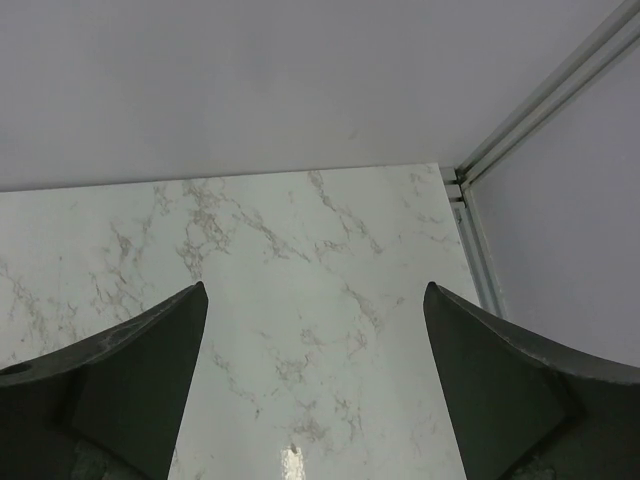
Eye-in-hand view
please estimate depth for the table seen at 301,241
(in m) The table seen at 301,241 sits about 0.516 m away.
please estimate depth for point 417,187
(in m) Point 417,187 sits about 0.578 m away.
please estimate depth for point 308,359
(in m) Point 308,359 sits about 0.466 m away.
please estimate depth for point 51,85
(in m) Point 51,85 sits about 0.334 m away.
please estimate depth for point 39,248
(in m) Point 39,248 sits about 0.455 m away.
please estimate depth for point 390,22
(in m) Point 390,22 sits about 0.334 m away.
